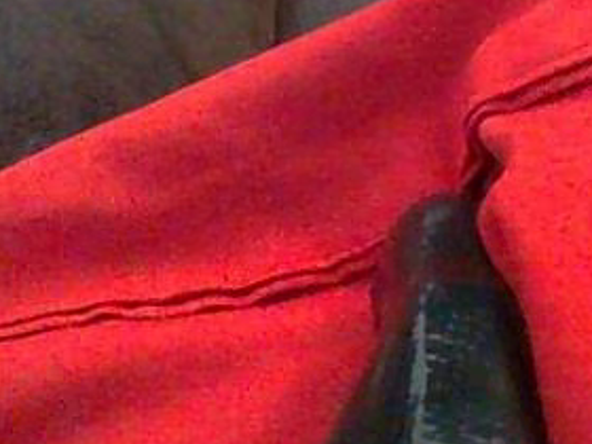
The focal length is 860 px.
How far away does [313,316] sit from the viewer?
0.107 metres

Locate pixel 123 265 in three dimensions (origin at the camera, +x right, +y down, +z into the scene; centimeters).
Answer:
(-2.2, 0.6, 11.7)

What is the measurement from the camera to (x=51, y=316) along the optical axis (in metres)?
0.116

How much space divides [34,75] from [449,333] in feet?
0.479

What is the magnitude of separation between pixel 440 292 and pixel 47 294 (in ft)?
0.226

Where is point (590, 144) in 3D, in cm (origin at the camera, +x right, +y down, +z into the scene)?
(2.5, -0.7, 6.9)

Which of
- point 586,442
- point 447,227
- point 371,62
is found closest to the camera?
point 586,442

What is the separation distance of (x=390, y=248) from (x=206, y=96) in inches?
1.67

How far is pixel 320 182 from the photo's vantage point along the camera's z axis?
0.381 feet

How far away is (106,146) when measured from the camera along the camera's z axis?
11.9 cm

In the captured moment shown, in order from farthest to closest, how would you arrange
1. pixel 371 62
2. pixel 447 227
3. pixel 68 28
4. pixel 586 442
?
pixel 68 28
pixel 371 62
pixel 447 227
pixel 586 442

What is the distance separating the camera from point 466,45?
0.108 metres

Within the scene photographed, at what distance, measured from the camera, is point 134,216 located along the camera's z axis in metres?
0.117

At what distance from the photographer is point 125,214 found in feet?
0.383

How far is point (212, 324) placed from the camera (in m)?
0.109

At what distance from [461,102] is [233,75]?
0.107ft

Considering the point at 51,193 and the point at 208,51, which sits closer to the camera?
the point at 51,193

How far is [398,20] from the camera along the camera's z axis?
111 mm

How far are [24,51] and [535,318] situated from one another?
151 mm

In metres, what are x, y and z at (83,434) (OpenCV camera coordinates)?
(-0.024, 0.025, 0.104)

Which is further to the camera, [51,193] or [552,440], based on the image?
[51,193]

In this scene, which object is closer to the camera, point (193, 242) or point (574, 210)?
point (574, 210)

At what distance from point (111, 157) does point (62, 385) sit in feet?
0.101
